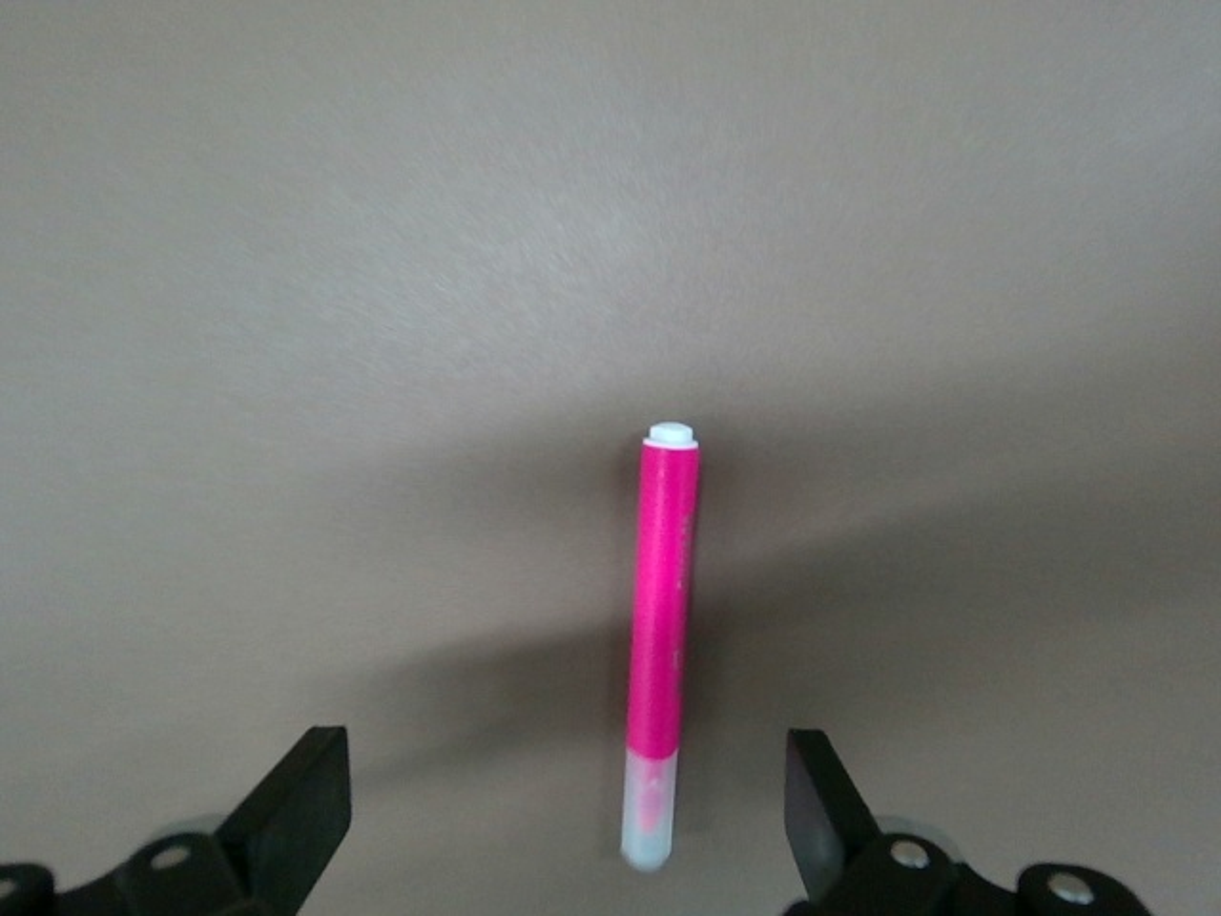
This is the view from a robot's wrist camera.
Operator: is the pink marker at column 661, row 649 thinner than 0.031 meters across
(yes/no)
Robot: Yes
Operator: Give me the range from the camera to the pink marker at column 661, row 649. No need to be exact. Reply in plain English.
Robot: From the lens, the pink marker at column 661, row 649 is about 21 centimeters away.
